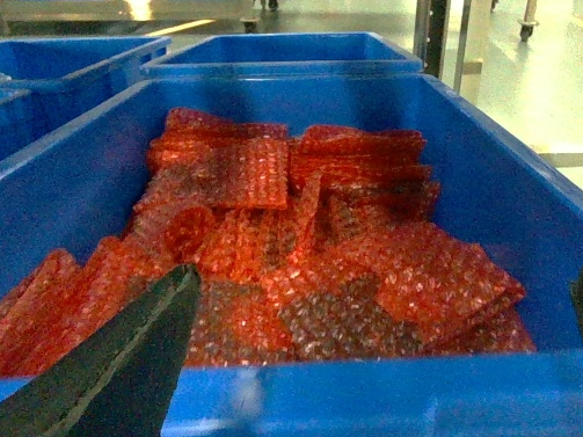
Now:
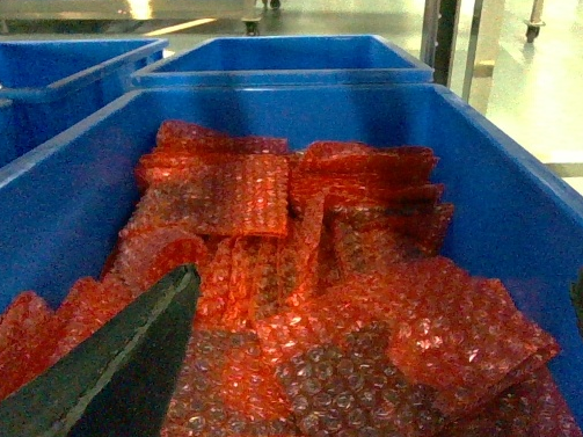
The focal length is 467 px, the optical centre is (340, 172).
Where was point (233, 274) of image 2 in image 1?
[239, 239]
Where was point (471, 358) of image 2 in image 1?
[447, 298]
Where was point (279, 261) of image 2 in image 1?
[280, 230]
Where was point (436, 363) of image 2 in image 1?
[417, 303]
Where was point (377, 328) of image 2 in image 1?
[367, 278]
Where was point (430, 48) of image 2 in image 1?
[422, 43]
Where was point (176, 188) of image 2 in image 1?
[185, 168]
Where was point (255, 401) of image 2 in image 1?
[261, 335]
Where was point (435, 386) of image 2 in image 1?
[416, 321]
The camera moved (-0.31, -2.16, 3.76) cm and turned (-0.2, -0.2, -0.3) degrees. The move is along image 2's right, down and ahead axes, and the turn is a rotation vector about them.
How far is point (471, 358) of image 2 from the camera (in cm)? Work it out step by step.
In image 1: (447, 298)
Lens distortion: small
Without the rotation = (447, 298) rotated by (0.2, 0.2, 0.3) degrees = (448, 297)
Shift in y = 297 - 358 = -61 px
Pixels from centre = 297 - 172 = 125 px
Depth = (focal length * move down - pixels from centre * move ahead) / shift = (467 * (-2.16) - 125 * 3.76) / (-61) = (-1008.72 - 470) / (-61) = -1478.72 / (-61) = 24.2 cm
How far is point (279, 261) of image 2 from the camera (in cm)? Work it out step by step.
In image 1: (280, 230)
Lens distortion: small
Without the rotation = (280, 230) rotated by (0.2, 0.2, 0.3) degrees = (281, 228)
Shift in y = 228 - 261 = -33 px
Pixels from centre = 228 - 172 = 56 px
Depth = (focal length * move down - pixels from centre * move ahead) / shift = (467 * (-2.16) - 56 * 3.76) / (-33) = (-1008.72 - 210.56) / (-33) = -1219.28 / (-33) = 36.9 cm
